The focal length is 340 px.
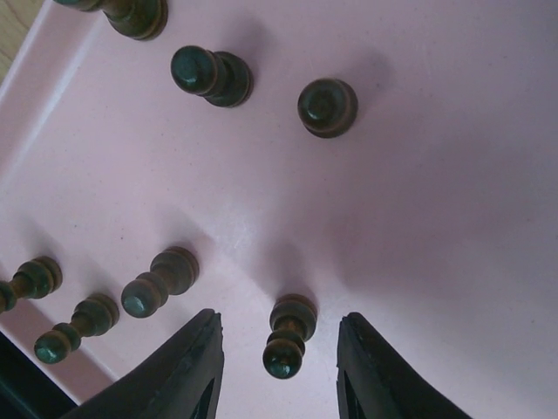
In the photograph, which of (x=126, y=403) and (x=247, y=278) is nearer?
(x=126, y=403)

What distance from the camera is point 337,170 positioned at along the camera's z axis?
10.2cm

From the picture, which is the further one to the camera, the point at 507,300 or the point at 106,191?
the point at 106,191

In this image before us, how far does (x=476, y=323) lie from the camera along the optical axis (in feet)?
0.337

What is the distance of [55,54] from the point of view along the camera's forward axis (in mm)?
107

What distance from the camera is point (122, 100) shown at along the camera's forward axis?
0.365ft

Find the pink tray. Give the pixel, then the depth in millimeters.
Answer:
(453, 192), 96 millimeters

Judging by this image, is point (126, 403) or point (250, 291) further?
point (250, 291)

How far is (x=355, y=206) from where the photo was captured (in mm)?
103

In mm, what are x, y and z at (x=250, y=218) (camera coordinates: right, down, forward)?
(-9, 3, 111)

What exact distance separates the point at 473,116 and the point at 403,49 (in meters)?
0.026

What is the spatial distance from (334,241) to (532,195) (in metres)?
0.055

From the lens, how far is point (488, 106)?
89 millimetres

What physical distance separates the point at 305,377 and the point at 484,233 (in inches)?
3.00

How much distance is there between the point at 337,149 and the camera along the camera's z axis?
0.329 feet

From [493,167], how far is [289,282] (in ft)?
0.227

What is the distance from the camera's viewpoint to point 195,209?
0.377 ft

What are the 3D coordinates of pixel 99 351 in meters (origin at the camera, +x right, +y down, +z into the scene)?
(-0.074, 0.059, 0.139)
